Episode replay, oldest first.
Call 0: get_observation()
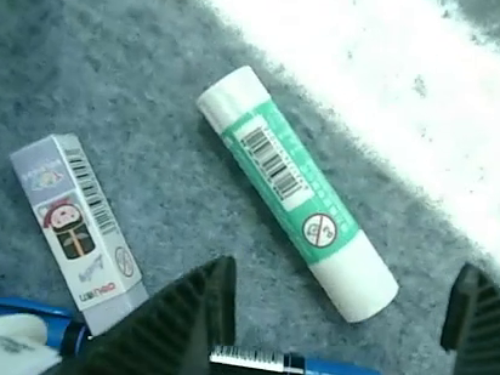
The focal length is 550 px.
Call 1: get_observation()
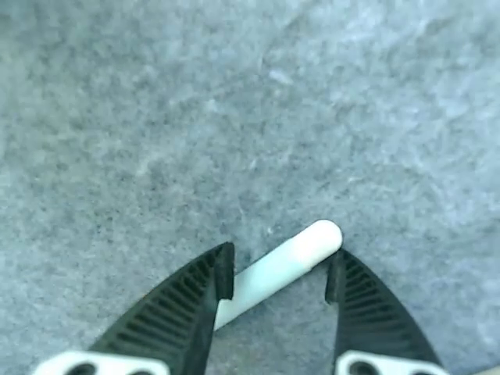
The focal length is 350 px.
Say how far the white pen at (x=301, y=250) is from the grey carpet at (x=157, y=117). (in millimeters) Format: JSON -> {"answer_mm": 65}
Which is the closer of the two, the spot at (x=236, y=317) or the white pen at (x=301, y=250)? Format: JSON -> {"answer": "white pen at (x=301, y=250)"}
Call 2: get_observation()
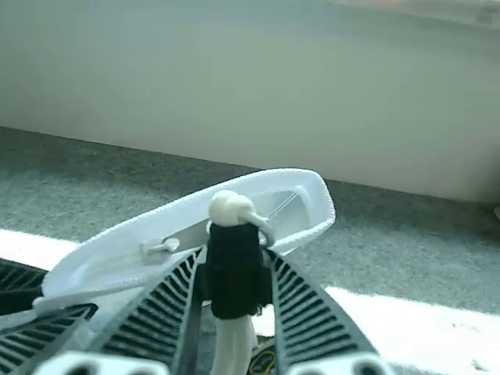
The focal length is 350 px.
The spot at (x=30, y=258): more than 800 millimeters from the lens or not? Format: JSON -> {"answer": false}
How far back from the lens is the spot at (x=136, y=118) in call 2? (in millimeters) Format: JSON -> {"answer_mm": 512}
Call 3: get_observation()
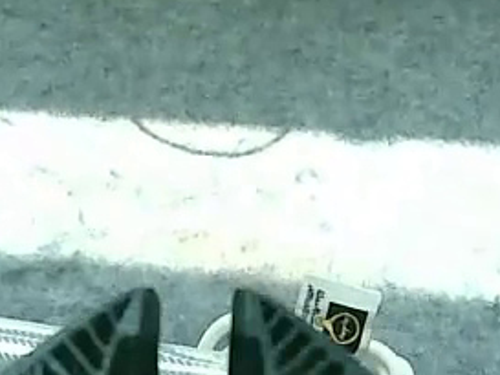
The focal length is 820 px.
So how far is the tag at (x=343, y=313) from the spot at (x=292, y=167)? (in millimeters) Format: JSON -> {"answer_mm": 69}
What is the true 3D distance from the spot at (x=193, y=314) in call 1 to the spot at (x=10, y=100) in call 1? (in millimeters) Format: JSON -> {"answer_mm": 102}
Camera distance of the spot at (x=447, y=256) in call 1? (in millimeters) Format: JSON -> {"answer_mm": 114}
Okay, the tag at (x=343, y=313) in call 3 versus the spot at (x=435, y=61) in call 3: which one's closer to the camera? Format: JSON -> {"answer": "tag at (x=343, y=313) in call 3"}
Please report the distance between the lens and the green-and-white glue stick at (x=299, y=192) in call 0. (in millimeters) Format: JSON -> {"answer_mm": 157}
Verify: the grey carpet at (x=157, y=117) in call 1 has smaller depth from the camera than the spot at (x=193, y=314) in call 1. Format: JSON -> {"answer": false}
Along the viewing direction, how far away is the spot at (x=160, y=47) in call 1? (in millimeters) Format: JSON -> {"answer_mm": 110}
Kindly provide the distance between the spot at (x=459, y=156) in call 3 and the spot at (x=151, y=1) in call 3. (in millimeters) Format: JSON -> {"answer_mm": 163}
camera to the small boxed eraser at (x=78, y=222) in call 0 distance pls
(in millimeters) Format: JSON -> {"answer_mm": 162}
